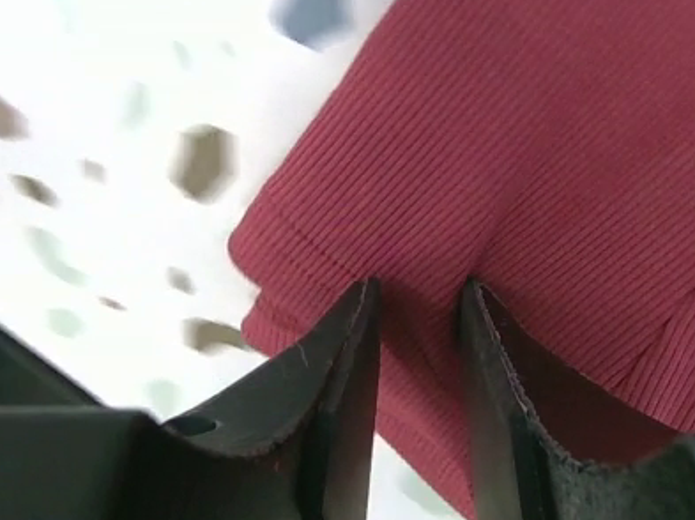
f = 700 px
Query: Tell the distance of the fingers tips to the red cloth near (664,98).
A: 0.107 meters
B: 0.064 meters
C: 0.300 meters
D: 0.179 meters
Result: B
